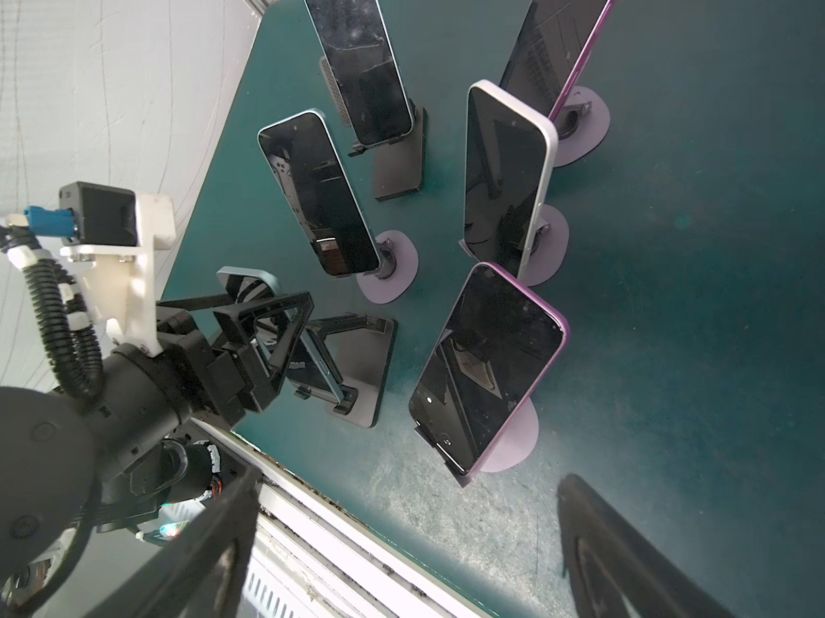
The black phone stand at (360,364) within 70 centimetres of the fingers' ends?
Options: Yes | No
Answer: Yes
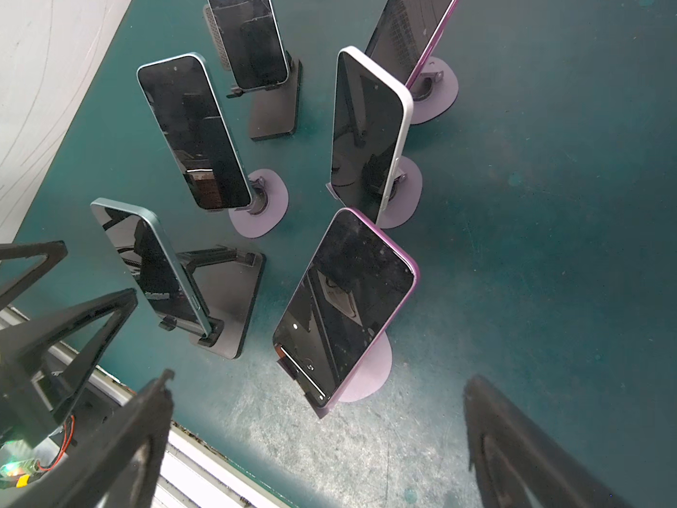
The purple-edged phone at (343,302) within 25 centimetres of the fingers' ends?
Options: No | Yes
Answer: Yes
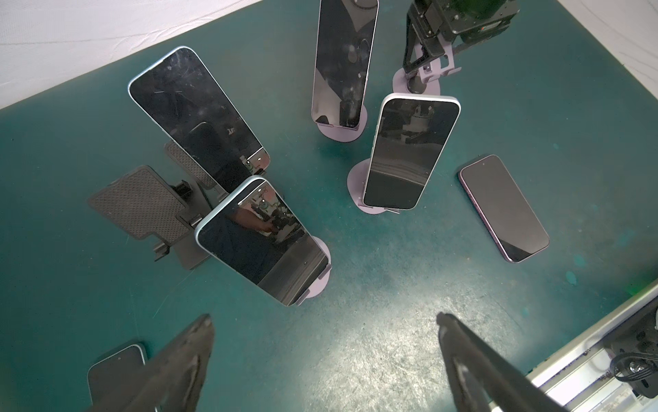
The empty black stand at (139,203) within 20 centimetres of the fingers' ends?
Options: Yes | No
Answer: No
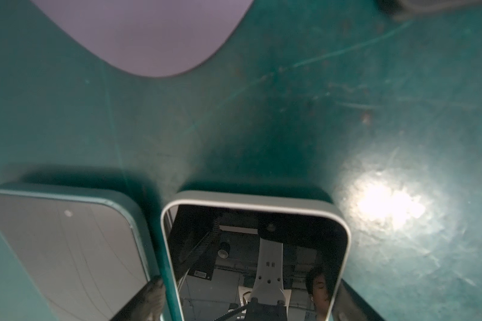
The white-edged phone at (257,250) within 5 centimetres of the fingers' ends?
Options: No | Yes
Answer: Yes
